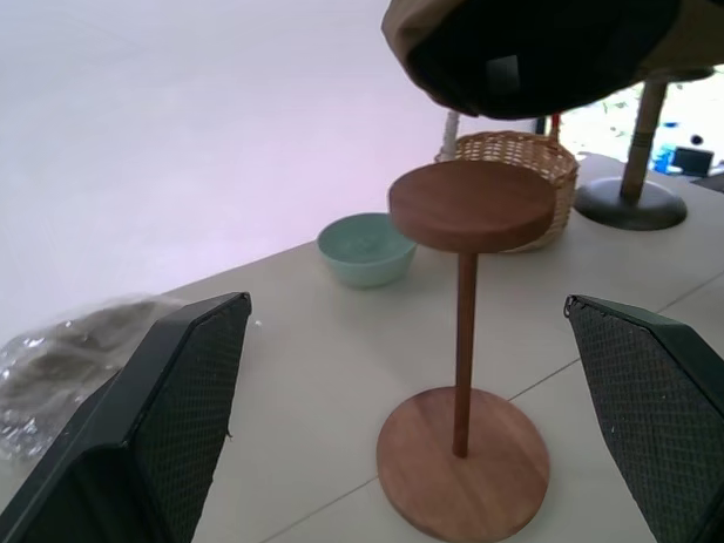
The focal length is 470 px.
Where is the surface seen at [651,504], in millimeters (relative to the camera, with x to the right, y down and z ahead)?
(48, 38, 74)

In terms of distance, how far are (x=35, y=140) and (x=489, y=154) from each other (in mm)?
581

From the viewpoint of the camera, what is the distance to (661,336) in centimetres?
7.5

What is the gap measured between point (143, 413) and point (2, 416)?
44.8 centimetres

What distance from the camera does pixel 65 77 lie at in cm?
50.3

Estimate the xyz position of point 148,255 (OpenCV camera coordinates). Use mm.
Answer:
(-289, -22, 627)

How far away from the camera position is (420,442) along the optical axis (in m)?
0.38

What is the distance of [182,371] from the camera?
0.231 ft

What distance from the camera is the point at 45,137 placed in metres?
0.52

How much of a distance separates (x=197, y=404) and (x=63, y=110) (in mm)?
575

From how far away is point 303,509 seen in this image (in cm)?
34.7

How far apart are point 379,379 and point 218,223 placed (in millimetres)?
349

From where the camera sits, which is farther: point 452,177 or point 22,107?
point 22,107

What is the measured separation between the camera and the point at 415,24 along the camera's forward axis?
6.96 inches

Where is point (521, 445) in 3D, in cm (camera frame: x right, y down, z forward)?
(12.8, 13.9, 36.7)

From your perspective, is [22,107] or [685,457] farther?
[22,107]

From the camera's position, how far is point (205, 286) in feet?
2.04

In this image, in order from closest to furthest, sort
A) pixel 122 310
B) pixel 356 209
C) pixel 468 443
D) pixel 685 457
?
pixel 685 457, pixel 468 443, pixel 122 310, pixel 356 209

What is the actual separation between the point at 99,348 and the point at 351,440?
0.891 ft

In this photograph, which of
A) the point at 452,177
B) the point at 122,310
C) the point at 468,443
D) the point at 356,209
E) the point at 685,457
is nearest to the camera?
the point at 685,457

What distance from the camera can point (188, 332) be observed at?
0.245 ft

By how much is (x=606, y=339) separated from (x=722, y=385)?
0.083 ft

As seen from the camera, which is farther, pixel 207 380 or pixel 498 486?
pixel 498 486
